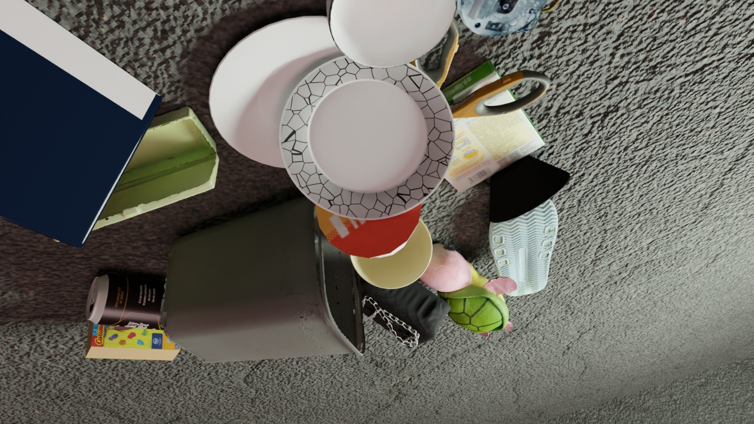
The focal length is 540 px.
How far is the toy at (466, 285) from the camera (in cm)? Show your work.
Edges: (419, 278), (512, 324)
Real span ~ 18.0 cm
Apparent span = sqrt((512 - 419)**2 + (324 - 278)**2) = 104 px
Depth = focal length * real span / apparent span = 540 * 18.0 / 104 = 93.5 cm
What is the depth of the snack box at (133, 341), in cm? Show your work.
Edges: (87, 340), (180, 349)
Real span ~ 14.5 cm
Apparent span = sqrt((180 - 87)**2 + (349 - 340)**2) = 93 px
Depth = focal length * real span / apparent span = 540 * 14.5 / 93 = 84.2 cm
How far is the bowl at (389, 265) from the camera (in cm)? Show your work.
Edges: (359, 275), (431, 237)
Real span ~ 12.1 cm
Apparent span = sqrt((431 - 359)**2 + (275 - 237)**2) = 81 px
Depth = focal length * real span / apparent span = 540 * 12.1 / 81 = 80.7 cm
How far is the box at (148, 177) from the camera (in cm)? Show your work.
Edges: (92, 229), (215, 185)
Real span ~ 14.1 cm
Apparent span = sqrt((215 - 92)**2 + (229 - 185)**2) = 131 px
Depth = focal length * real span / apparent span = 540 * 14.1 / 131 = 58.1 cm
